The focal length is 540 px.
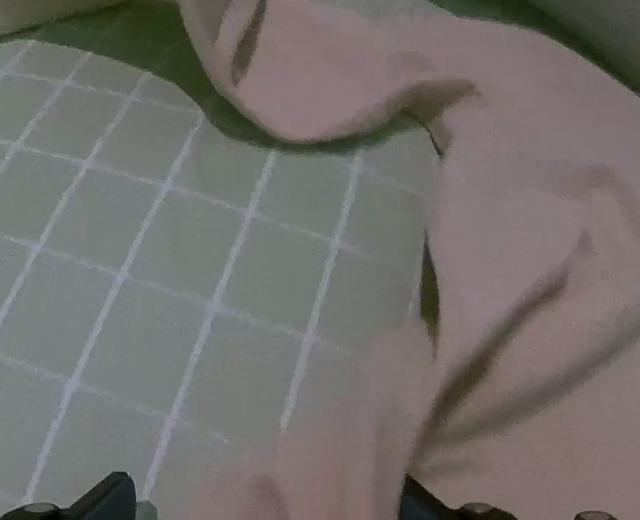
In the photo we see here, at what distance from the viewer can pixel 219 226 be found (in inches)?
8.62

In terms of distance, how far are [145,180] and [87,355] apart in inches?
3.24

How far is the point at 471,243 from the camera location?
21.9cm

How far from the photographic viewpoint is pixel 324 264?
0.222m

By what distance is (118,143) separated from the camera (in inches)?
9.01

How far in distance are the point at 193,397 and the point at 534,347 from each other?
133 mm

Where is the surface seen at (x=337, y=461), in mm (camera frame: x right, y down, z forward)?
(7, 69, 177)

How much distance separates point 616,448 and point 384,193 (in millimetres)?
159

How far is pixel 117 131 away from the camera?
0.763ft

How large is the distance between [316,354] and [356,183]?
8.8cm

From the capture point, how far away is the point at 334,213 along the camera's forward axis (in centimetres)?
23.7

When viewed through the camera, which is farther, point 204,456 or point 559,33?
point 559,33

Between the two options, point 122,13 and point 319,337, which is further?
point 122,13

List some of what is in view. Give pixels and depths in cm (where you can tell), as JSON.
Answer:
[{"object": "pale pink garment", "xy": [547, 234]}, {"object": "green grid sheet", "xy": [27, 279], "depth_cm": 18.6}]

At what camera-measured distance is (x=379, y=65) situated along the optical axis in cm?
30.0

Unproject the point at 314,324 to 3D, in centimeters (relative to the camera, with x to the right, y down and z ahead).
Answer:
(-0.2, 2.5, 20.7)

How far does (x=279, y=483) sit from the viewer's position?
0.172 metres

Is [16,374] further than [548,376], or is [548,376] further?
[548,376]
